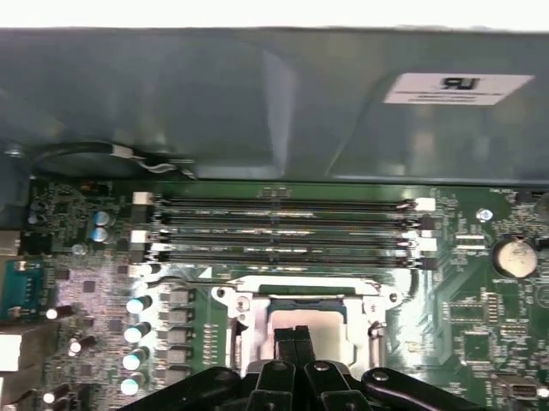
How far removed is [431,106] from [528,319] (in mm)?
158

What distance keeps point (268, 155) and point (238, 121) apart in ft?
0.133

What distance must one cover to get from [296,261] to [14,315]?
15.4cm

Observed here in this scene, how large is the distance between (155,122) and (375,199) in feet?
0.408

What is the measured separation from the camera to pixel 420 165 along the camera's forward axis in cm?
16.1

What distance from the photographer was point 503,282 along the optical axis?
0.611 feet

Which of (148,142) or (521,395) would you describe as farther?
(521,395)

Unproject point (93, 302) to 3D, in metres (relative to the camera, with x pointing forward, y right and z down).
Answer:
(0.189, -0.100, 0.052)

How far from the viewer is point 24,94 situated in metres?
0.098

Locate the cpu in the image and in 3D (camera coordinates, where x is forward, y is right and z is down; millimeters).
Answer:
[334,332], at (177, 32, 65)

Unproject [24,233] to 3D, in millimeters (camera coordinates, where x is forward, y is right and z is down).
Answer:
(174, -128, 13)

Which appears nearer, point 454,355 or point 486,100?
point 486,100

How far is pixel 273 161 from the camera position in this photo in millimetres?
162

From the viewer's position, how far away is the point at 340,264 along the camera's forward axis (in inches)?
7.38

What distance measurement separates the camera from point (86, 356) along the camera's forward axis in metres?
0.185

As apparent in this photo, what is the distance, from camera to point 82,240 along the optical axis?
0.634 feet

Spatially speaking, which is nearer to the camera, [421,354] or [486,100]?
[486,100]

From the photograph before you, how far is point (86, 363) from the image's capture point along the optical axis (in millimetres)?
185
